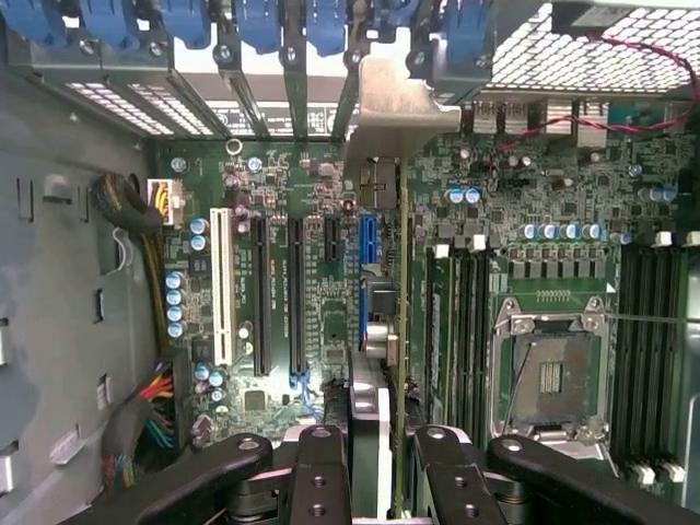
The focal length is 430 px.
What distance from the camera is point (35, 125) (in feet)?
0.47

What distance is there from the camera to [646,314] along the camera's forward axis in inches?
10.52

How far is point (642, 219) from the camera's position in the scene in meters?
0.27

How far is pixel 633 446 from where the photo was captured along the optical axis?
27.4 cm

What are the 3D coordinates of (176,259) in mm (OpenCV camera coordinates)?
(-97, -4, 242)

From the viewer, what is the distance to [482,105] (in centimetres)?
23.2

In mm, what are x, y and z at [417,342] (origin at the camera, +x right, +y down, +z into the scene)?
(41, 45, 257)

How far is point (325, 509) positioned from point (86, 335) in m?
0.14

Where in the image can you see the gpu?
[401,288]

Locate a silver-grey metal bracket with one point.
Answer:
(399, 95)

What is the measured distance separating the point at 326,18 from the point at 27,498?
0.17 m

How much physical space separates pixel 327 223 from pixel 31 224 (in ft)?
0.45

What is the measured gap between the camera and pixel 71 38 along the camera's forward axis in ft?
0.41

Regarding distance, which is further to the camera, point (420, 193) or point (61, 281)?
point (420, 193)

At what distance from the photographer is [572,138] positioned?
23.1 centimetres

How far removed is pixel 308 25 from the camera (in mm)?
123

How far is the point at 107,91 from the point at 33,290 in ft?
0.24

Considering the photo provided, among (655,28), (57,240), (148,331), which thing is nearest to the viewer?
(655,28)

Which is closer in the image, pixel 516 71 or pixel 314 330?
pixel 516 71

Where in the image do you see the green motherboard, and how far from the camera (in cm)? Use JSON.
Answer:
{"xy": [547, 197], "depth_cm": 25.8}
